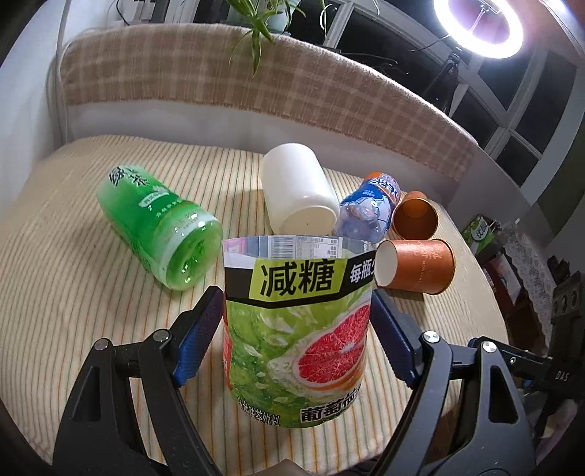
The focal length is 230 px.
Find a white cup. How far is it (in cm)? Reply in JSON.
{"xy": [301, 200], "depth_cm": 19.9}
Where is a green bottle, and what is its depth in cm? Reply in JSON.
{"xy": [175, 238], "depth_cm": 13.1}
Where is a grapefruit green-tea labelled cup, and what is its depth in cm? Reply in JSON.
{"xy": [299, 294], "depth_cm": 7.9}
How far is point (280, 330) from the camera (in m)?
0.079
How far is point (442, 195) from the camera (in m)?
0.544
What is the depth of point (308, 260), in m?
0.080
